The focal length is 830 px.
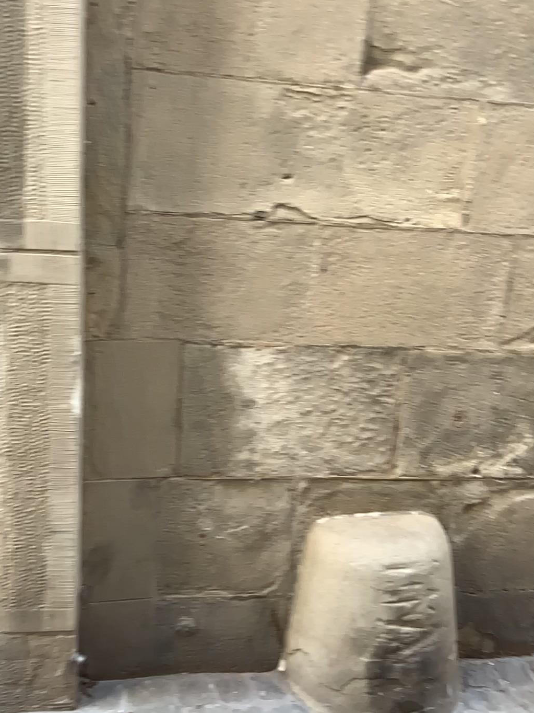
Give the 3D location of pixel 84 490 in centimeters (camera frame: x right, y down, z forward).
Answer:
(-44, 32, 201)

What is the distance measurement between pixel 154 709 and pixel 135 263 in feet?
3.56

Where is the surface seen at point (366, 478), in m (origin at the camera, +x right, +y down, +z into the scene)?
(0.25, 0.31, 2.15)

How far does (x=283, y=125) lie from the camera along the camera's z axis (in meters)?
1.84

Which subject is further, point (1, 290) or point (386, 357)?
point (386, 357)

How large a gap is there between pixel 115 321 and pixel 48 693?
909mm

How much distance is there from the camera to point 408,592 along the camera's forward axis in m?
2.02

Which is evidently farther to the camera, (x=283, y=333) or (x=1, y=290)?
(x=283, y=333)

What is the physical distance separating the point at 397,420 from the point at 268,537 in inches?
17.4

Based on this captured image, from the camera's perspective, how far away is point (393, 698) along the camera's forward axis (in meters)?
2.05

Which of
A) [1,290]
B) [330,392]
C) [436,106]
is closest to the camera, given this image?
[1,290]

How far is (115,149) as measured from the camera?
179 centimetres

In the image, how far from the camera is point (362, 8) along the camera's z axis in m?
1.81

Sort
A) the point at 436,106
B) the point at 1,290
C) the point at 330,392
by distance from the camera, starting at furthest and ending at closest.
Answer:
the point at 330,392
the point at 436,106
the point at 1,290

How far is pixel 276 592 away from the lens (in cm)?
220

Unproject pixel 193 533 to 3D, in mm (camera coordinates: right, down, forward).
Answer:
(-183, 440, 2098)

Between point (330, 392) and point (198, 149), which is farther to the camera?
point (330, 392)

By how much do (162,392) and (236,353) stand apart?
199 mm

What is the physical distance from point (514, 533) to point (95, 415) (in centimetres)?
117

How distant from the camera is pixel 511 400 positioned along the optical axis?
2175 mm

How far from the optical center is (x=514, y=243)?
2.05m

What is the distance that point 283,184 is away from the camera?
1.89 metres

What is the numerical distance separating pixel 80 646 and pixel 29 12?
1490 millimetres
